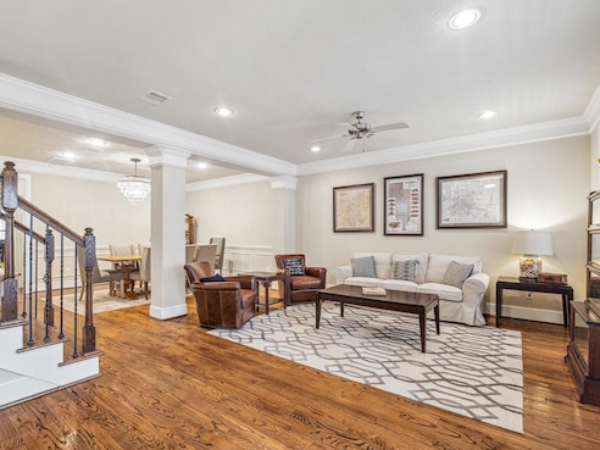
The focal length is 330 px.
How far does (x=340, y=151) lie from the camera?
19.5 feet

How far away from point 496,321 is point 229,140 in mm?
4533

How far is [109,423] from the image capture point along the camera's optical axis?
2.02 m

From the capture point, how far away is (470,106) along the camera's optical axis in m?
3.99

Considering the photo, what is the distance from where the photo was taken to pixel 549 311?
4.57m

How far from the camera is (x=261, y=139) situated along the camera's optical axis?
201 inches

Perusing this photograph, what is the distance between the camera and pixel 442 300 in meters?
4.50

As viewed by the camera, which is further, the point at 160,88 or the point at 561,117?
the point at 561,117

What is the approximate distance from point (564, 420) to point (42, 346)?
12.3ft

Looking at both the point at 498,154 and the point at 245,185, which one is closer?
the point at 498,154

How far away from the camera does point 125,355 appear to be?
3.15 metres

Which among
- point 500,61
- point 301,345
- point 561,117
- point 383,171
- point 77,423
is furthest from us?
point 383,171

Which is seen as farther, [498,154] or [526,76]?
[498,154]

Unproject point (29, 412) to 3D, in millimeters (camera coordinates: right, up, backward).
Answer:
(-1888, -1310, -2124)

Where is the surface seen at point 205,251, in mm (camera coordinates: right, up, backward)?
(-1889, -538, -6337)

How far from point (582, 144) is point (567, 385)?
3.31 metres

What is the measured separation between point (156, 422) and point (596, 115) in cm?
537

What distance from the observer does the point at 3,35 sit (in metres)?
2.43

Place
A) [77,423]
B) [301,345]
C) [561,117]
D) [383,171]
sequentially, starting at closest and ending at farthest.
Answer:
1. [77,423]
2. [301,345]
3. [561,117]
4. [383,171]

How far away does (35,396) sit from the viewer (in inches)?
91.1

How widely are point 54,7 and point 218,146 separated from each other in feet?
10.1

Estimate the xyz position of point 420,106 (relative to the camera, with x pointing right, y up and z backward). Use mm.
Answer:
(1387, 1375, -3959)

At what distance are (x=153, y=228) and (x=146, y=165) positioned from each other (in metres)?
2.78
